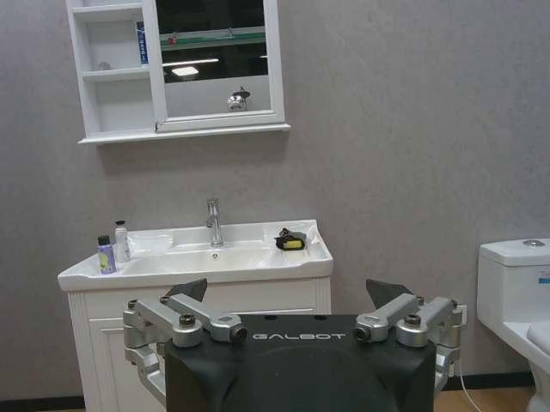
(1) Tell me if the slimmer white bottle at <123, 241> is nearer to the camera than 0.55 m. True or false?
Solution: false
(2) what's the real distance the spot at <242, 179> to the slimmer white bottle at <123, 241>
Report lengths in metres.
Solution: around 0.51 m
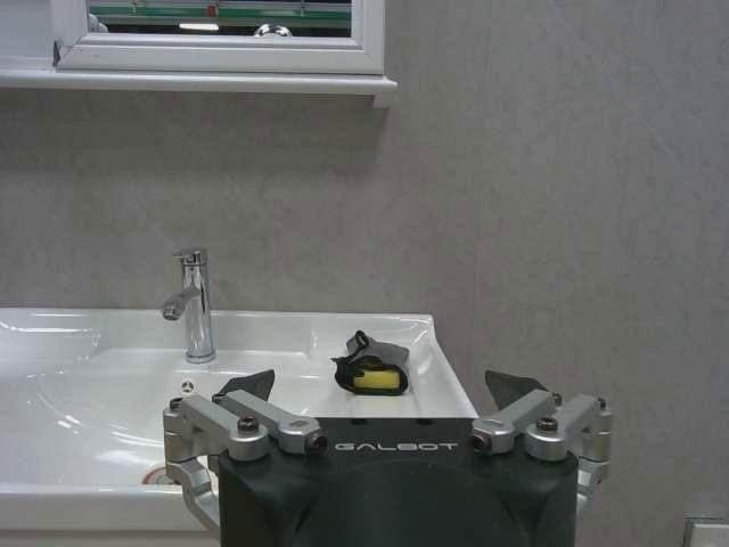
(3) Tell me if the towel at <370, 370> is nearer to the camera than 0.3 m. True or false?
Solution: false
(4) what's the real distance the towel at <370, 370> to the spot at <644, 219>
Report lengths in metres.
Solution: around 0.58 m
